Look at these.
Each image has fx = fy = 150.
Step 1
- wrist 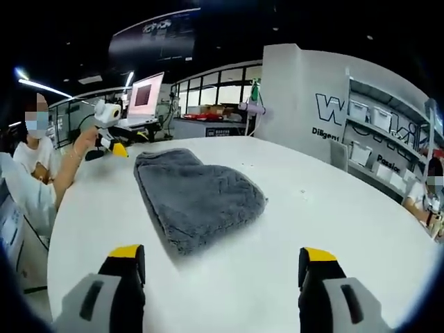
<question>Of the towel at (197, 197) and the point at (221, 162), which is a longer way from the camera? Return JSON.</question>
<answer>{"answer": "point at (221, 162)"}</answer>
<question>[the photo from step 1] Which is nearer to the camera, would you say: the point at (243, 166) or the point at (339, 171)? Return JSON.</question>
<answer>{"answer": "point at (243, 166)"}</answer>
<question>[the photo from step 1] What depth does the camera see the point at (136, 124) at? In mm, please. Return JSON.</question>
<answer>{"answer_mm": 529}</answer>
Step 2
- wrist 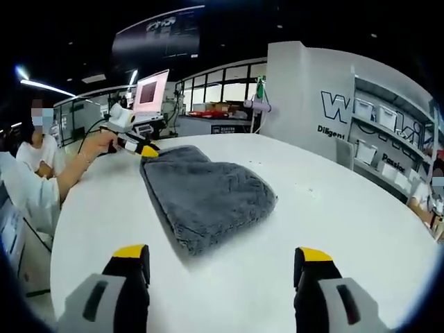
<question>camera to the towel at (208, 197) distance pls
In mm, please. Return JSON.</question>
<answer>{"answer_mm": 231}</answer>
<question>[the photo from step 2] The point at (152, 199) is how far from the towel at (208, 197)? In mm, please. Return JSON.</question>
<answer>{"answer_mm": 129}</answer>
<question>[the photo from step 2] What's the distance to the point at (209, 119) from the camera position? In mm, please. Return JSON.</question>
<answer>{"answer_mm": 2084}</answer>
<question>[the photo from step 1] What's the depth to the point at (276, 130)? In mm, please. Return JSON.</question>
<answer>{"answer_mm": 2446}</answer>
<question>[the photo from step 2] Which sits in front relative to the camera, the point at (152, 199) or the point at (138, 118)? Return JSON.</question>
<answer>{"answer": "point at (152, 199)"}</answer>
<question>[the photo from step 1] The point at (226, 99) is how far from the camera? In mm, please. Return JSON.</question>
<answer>{"answer_mm": 3552}</answer>
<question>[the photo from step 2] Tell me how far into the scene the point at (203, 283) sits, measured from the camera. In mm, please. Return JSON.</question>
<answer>{"answer_mm": 137}</answer>
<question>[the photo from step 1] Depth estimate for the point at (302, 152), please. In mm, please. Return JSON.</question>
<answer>{"answer_mm": 2230}</answer>
